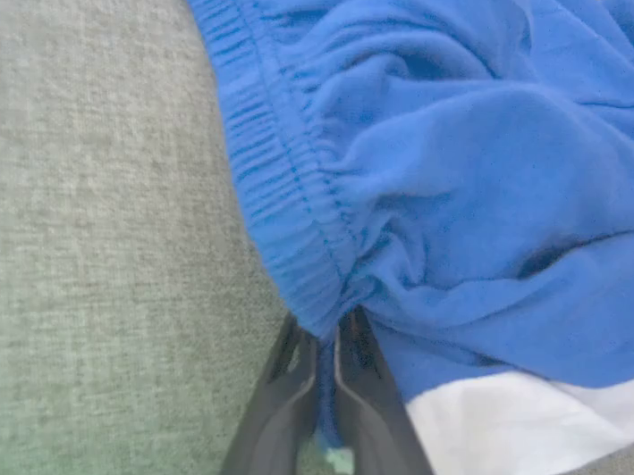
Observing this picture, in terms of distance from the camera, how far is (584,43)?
17.2cm

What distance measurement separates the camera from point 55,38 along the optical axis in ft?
0.335

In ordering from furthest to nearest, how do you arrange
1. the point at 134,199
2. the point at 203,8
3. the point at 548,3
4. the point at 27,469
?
the point at 548,3 > the point at 203,8 > the point at 134,199 > the point at 27,469

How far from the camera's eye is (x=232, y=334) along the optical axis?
0.313 ft

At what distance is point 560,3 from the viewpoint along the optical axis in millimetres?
176

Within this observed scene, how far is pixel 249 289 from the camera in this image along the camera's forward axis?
3.93 inches

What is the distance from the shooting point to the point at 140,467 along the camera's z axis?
8.2cm

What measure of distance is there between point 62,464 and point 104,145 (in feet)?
0.206

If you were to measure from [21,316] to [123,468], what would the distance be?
3.3 cm

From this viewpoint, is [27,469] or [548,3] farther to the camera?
[548,3]

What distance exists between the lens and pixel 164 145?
10.3cm

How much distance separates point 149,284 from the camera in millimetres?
92

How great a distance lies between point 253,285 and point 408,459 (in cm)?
5.3

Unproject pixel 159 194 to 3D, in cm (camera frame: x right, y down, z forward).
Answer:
(-3.4, -0.9, 9.8)

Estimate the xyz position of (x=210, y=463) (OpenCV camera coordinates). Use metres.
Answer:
(-0.021, 0.045, 0.087)

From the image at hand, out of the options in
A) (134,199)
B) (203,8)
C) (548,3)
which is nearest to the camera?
(134,199)

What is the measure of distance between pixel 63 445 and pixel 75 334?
0.020m

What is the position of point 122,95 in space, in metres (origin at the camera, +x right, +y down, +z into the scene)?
(-0.044, -0.032, 0.103)

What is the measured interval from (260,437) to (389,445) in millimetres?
19

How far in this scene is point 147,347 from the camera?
88 mm

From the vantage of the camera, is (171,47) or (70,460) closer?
(70,460)

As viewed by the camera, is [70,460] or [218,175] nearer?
[70,460]

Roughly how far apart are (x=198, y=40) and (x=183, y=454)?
0.098 metres
